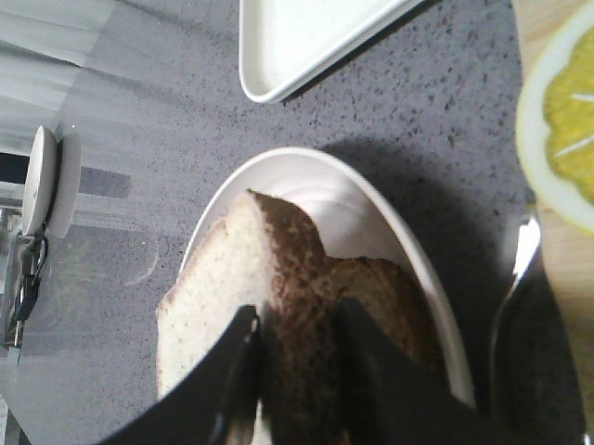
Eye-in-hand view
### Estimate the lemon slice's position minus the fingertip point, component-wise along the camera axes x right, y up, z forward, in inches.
2.4, 2.3, -0.2

